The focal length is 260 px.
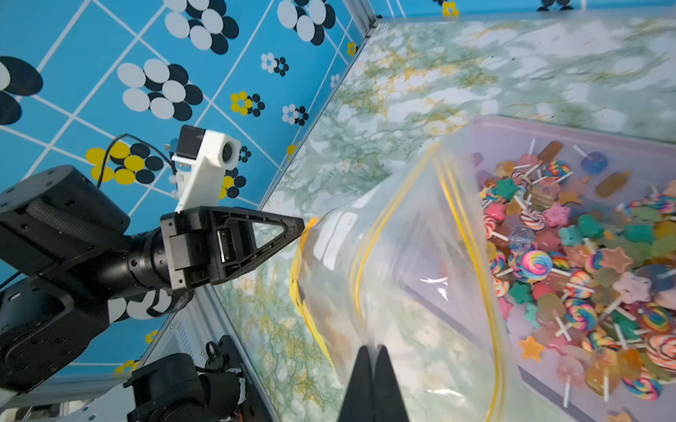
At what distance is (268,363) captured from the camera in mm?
446

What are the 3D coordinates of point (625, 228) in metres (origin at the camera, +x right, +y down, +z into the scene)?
(0.276, 0.016, 0.220)

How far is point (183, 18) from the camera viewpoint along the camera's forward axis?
483 mm

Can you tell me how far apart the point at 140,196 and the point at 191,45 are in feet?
0.931

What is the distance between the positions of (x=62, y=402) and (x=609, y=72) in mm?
1075

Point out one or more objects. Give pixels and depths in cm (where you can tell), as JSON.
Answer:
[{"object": "ziploc bag", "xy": [412, 267]}, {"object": "tray", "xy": [661, 420], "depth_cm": 18.4}]

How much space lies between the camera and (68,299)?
242mm

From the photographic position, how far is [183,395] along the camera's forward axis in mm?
359

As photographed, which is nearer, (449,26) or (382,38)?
(449,26)

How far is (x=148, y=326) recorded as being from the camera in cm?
65.2

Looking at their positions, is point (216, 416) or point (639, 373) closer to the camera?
point (639, 373)

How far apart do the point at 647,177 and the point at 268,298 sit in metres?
0.554

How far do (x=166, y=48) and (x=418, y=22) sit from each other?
495 millimetres

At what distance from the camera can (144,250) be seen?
0.259 m

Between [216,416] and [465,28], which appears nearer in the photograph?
[216,416]

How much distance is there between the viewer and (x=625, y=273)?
0.200 meters

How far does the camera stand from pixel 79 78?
0.442 meters

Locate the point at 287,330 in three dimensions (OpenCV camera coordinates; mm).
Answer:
(-82, 189, 446)
